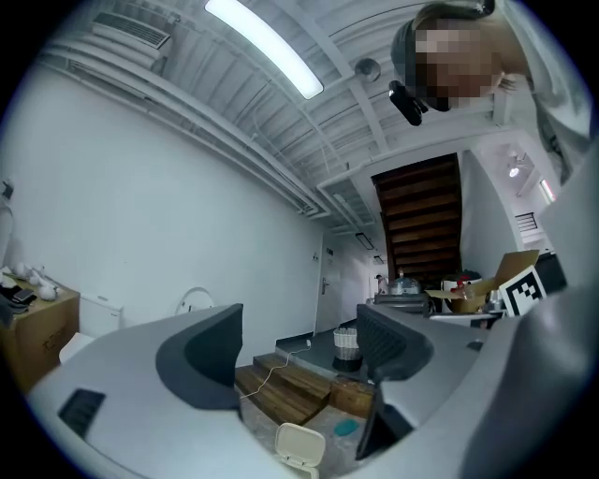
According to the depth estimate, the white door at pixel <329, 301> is 2888 mm from the camera.
